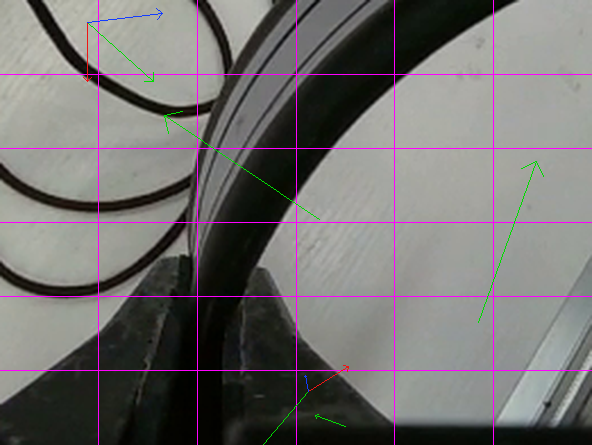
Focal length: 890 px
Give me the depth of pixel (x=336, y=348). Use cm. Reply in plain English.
By my estimate, pixel (x=336, y=348) is 39.0 centimetres from the camera.
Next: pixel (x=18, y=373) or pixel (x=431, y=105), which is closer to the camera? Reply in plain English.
Of pixel (x=18, y=373) and pixel (x=431, y=105), the lower depth value goes to pixel (x=18, y=373).
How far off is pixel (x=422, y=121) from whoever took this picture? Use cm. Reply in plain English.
From the viewpoint of this photo, pixel (x=422, y=121) is 41.3 centimetres away.
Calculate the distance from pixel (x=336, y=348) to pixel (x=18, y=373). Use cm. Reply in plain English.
distance from pixel (x=336, y=348) to pixel (x=18, y=373) is roughly 13.4 centimetres
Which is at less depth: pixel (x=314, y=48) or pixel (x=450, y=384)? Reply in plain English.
Of pixel (x=450, y=384) and pixel (x=314, y=48), the one nearer the lens is pixel (x=314, y=48).
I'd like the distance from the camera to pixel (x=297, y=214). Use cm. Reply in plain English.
Pixel (x=297, y=214) is at a depth of 38.9 centimetres.
